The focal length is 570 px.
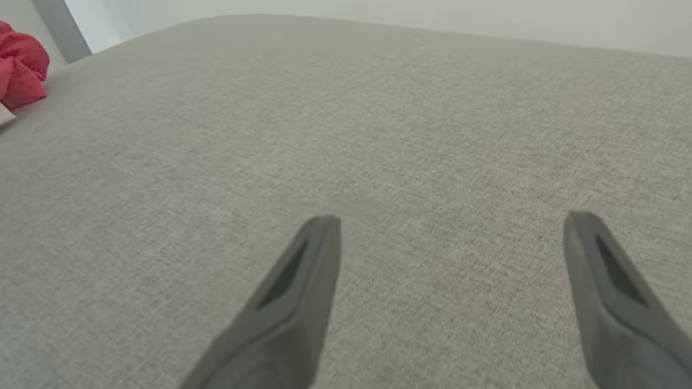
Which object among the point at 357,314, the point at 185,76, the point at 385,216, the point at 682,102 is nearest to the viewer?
the point at 357,314

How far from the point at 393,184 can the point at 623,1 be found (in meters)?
0.35

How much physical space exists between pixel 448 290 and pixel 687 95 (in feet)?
0.50

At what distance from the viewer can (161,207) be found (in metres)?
0.24

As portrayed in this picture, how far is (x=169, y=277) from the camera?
19.7 cm

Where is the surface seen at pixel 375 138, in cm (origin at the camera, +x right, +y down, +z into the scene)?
(1.3, -2.4, 24.0)

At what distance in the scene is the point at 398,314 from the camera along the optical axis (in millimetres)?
153

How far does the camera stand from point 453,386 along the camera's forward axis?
0.13 metres

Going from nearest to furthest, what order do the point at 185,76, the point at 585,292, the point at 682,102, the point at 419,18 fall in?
the point at 585,292
the point at 682,102
the point at 185,76
the point at 419,18

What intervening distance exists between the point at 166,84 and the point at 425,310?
0.27 m

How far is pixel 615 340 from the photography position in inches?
3.01

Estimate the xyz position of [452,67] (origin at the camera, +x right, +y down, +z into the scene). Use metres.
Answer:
(0.057, -0.069, 0.302)

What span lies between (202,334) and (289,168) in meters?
0.09

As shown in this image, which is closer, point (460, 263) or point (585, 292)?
point (585, 292)

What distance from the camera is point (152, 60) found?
0.43 meters

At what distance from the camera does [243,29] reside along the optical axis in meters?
0.47

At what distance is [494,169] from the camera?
0.20m

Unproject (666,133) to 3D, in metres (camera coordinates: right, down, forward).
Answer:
(0.120, -0.024, 0.194)

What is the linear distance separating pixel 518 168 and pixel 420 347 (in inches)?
3.32

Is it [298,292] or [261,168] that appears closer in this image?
[298,292]

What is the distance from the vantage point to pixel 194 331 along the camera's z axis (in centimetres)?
17.2

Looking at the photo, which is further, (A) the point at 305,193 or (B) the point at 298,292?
(A) the point at 305,193

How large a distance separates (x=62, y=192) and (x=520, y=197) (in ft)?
0.65
